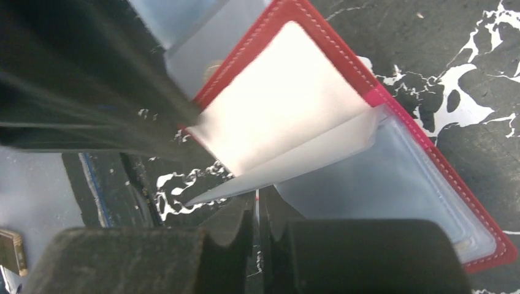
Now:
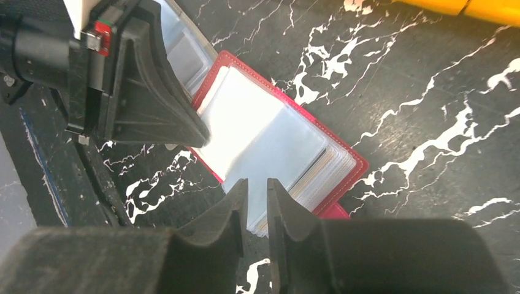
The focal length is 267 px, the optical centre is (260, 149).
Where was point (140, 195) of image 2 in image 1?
[173, 192]
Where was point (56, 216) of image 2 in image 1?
[88, 185]
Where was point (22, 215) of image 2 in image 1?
[59, 173]
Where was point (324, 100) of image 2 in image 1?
[498, 127]
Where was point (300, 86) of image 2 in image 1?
[451, 91]
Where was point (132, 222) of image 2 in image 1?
[163, 219]
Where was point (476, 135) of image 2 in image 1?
out of view
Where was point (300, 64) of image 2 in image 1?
[464, 46]
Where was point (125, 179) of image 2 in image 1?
[156, 165]
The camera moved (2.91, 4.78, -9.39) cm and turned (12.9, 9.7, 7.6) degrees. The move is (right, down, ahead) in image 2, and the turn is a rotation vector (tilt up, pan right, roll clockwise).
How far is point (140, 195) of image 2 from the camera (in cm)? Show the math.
Same point in image 1: (173, 192)
Lens distortion: small
With the camera's turn undone = (173, 192) rotated by (-12.9, -9.7, -7.6) degrees = (123, 280)
Disparity in y = 280 - 195 = 85 px
Pixels from centre = 280 - 149 = 131 px
Depth = (focal length * move down - pixels from centre * move ahead) / disparity = (267 * 4.78 - 131 * (-9.39)) / 85 = (1276.26 - (-1230.09)) / 85 = 2506.35 / 85 = 29.5 cm
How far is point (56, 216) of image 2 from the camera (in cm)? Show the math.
Same point in image 1: (88, 185)
Lens distortion: small
With the camera's turn undone = (88, 185) rotated by (-12.9, -9.7, -7.6) degrees = (11, 291)
Disparity in y = 291 - 216 = 75 px
Pixels from centre = 291 - 149 = 142 px
Depth = (focal length * move down - pixels from centre * move ahead) / disparity = (267 * 4.78 - 142 * (-9.39)) / 75 = (1276.26 - (-1333.38)) / 75 = 2609.64 / 75 = 34.8 cm
